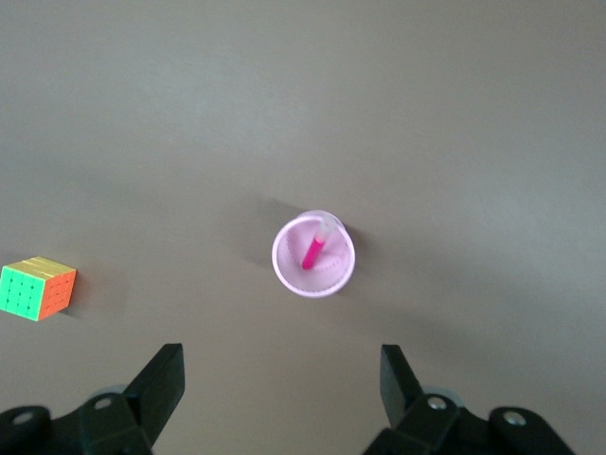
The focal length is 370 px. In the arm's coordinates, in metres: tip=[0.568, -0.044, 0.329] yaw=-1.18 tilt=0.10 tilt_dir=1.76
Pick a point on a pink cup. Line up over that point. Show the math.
Pink cup: pixel (331, 272)
Going straight down, the gripper lands at: (321, 260)
Error right in the picture: about 0.014 m
Error up in the picture: about -0.010 m
Picture right, in the arm's axes = (cos(yaw), sin(yaw)) = (cos(-1.18), sin(-1.18)) = (0.381, -0.925)
Picture up, in the arm's axes = (-sin(yaw), cos(yaw)) = (0.925, 0.381)
Move = error right * picture right + error up * picture up = 0.014 * (0.381, -0.925) + (-0.010) * (0.925, 0.381) = (-0.004, -0.017) m
Target = tip + move = (0.568, -0.044) + (-0.004, -0.017) = (0.564, -0.061) m
Distance to move = sqrt((-0.004)^2 + (-0.017)^2) = 0.017 m
Lined up already (within 0.02 m)? 0.017 < 0.02, so yes
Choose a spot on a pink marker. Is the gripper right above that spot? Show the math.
Pink marker: pixel (327, 227)
Going straight down, the gripper lands at: (321, 260)
Error right in the picture: about 0.012 m
Error up in the picture: about 0.051 m
Picture right, in the arm's axes = (cos(yaw), sin(yaw)) = (cos(-1.18), sin(-1.18)) = (0.381, -0.925)
Picture up, in the arm's axes = (-sin(yaw), cos(yaw)) = (0.925, 0.381)
Move = error right * picture right + error up * picture up = 0.012 * (0.381, -0.925) + 0.051 * (0.925, 0.381) = (0.052, 0.008) m
Target = tip + move = (0.568, -0.044) + (0.052, 0.008) = (0.620, -0.036) m
Distance to move = sqrt(0.052^2 + 0.008^2) = 0.053 m
Lined up (within 0.02 m)? 0.053 >= 0.02, so no
